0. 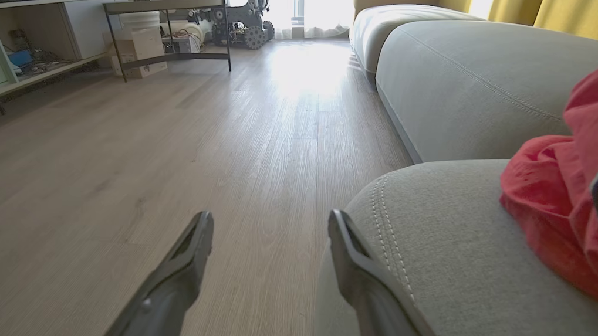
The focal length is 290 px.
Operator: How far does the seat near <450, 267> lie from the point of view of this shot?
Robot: About 7.5 inches.
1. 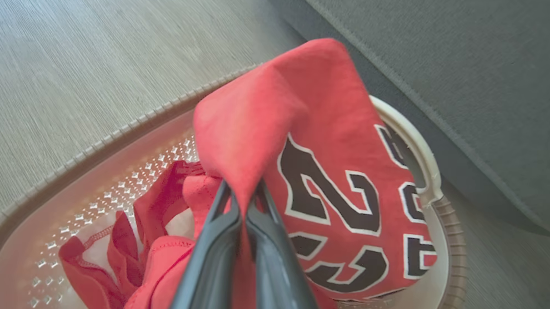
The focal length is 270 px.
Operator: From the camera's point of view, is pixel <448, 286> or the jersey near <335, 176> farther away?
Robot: Pixel <448, 286>.
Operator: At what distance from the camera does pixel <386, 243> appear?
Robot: About 6.4 inches.
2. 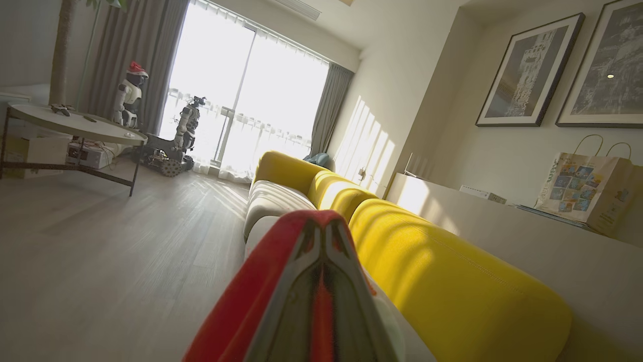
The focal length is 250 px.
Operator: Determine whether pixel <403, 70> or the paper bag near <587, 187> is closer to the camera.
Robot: The paper bag near <587, 187>.
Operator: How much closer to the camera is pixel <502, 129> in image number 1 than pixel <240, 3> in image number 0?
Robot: 113.4 inches.
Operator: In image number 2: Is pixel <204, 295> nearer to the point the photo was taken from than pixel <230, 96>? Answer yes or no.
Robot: Yes.
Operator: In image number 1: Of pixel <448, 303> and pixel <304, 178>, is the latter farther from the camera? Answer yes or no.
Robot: No.
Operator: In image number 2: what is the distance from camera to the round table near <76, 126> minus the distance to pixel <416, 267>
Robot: About 22.2 inches.
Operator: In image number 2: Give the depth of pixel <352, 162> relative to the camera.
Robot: About 112.5 inches.
